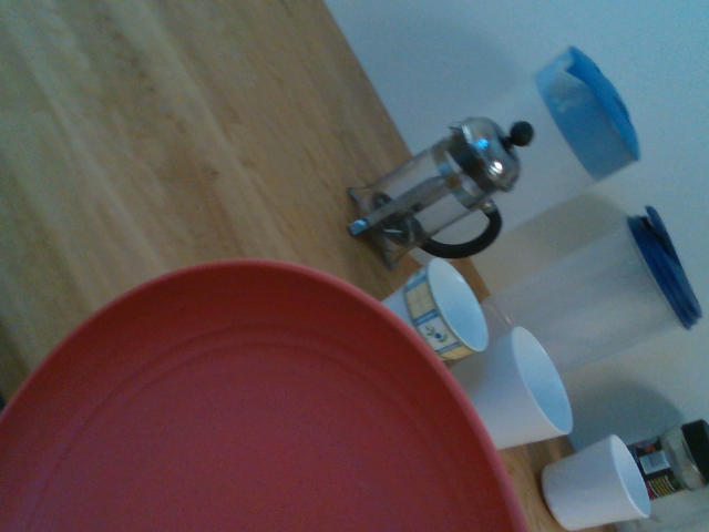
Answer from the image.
Question: What is the depth value of pixel 50,126? [centimetres] Answer in a sentence.
Answer: It's roughly 35 centimetres from the lens.

Question: Report the point-to-point distance between pixel 492,18 and pixel 578,491. [centimetres] Tell me briefly.
Answer: Just about 50 centimetres.

Question: Compute the depth of pixel 583,488 in camera coordinates. [centimetres] Tell me briefly.
Answer: Approximately 61 centimetres.

Question: distance from camera to pixel 578,491? [centimetres] Tell me briefly.
Answer: Somewhere near 61 centimetres.

Question: What's the range from the camera to pixel 679,280? [centimetres] Tell me briefly.
Answer: 58 centimetres or so.

Question: Depth estimate for pixel 88,132, please. [centimetres] Answer in a sentence.
Answer: It's 37 centimetres away.

Question: Find the distance between pixel 583,488 and pixel 88,132. [centimetres] Tell me briefly.
Answer: Estimated: 51 centimetres.

Question: Order pixel 492,18 and pixel 26,330 by distance to the camera: which is closest? Answer in a sentence.
Answer: Pixel 26,330 is closest.

